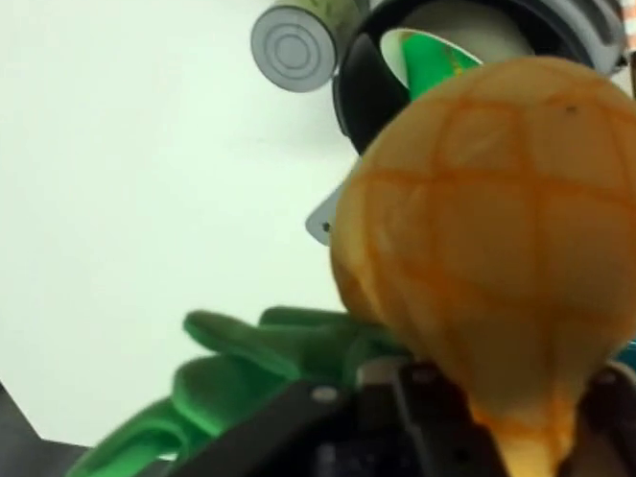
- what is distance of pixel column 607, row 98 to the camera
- about 13.3 cm
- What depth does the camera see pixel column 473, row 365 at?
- about 12.4 cm
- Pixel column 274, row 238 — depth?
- about 50.5 cm
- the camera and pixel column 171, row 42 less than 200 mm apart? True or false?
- false
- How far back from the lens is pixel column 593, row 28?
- about 26.1 cm
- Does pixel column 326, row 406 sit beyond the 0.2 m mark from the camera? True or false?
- false
